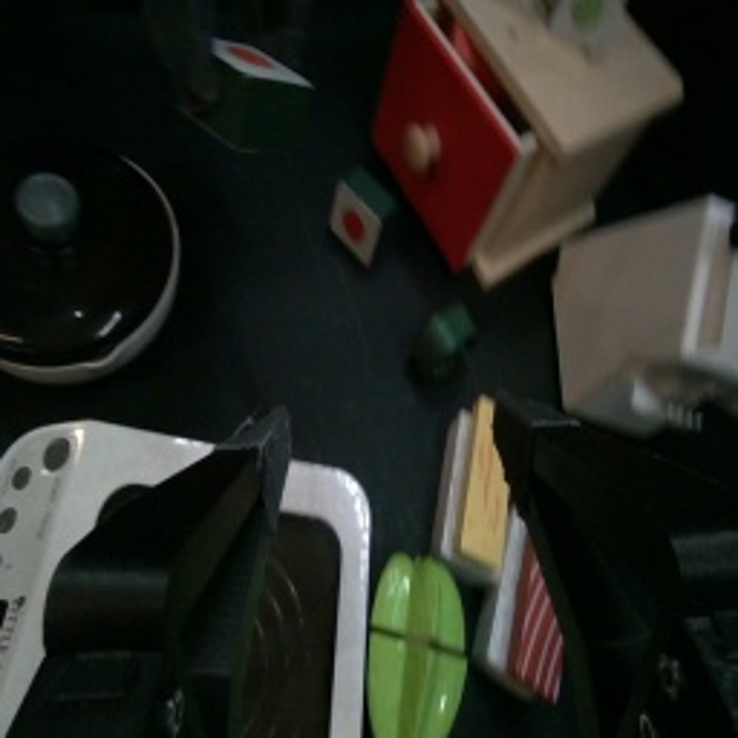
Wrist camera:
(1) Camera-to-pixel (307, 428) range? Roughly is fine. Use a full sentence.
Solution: From the viewpoint of this photo, pixel (307, 428) is 28 centimetres away.
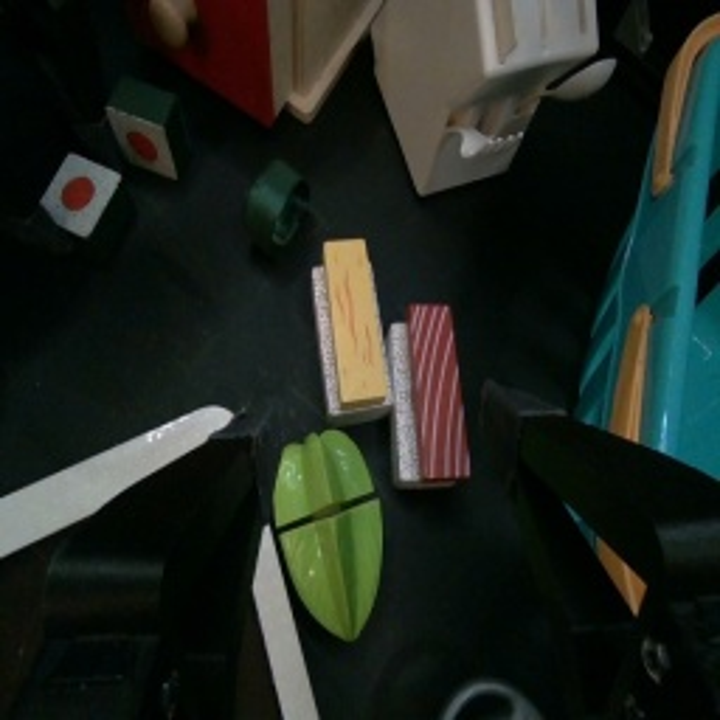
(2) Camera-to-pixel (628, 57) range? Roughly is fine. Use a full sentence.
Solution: From the viewpoint of this photo, pixel (628, 57) is 36 centimetres away.
